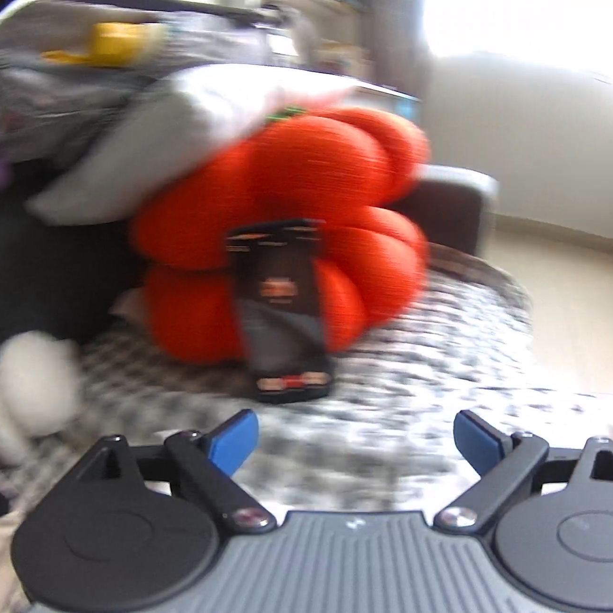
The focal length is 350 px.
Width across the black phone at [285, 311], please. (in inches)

2.8 inches

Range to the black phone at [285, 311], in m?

0.289 metres

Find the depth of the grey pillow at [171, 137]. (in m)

0.223 metres

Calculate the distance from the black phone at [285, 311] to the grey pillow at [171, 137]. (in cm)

17.7 centimetres

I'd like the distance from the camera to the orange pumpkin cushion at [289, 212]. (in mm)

280 millimetres

